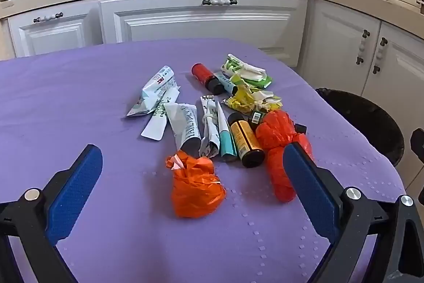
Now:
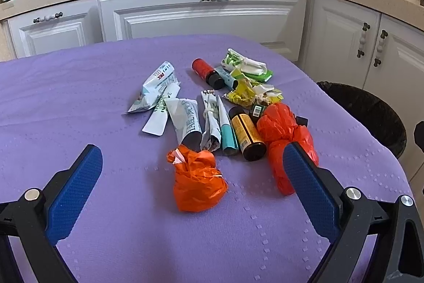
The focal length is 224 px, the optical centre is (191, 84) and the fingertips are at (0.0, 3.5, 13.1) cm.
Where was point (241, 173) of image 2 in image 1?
[239, 179]
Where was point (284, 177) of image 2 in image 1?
[282, 183]
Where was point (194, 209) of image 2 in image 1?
[192, 214]
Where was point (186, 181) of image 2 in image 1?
[185, 187]
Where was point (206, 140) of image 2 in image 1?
[205, 146]
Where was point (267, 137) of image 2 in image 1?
[266, 144]
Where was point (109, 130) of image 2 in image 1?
[108, 133]
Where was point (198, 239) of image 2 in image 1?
[195, 244]
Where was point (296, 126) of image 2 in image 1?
[295, 134]
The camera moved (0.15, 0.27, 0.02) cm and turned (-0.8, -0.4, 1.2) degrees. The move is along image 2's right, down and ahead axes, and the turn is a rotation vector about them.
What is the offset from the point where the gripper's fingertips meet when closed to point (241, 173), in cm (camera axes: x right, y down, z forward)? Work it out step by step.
Same point in image 1: (239, 179)
Lens distortion: too large to triangulate
Depth by eye ≈ 19.4 cm
Right of the camera ≈ 4.6 cm
Down from the camera ≈ 8.2 cm
From the fingertips = (right, down, depth) − fingertips = (4.6, 8.2, 19.4) − (0.0, 3.5, 13.1) = (4.6, 4.7, 6.3) cm
If I closed now, would that point be between the fingertips? no
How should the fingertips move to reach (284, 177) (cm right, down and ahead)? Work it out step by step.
Same point in image 1: (282, 183)
Lens distortion: too large to triangulate
Depth by eye ≈ 16.1 cm
Right of the camera ≈ 7.7 cm
Down from the camera ≈ 7.6 cm
From the fingertips = (right, down, depth) − fingertips = (7.7, 7.6, 16.1) − (0.0, 3.5, 13.1) = (7.7, 4.1, 3.0) cm
If I closed now, would that point be between the fingertips? no
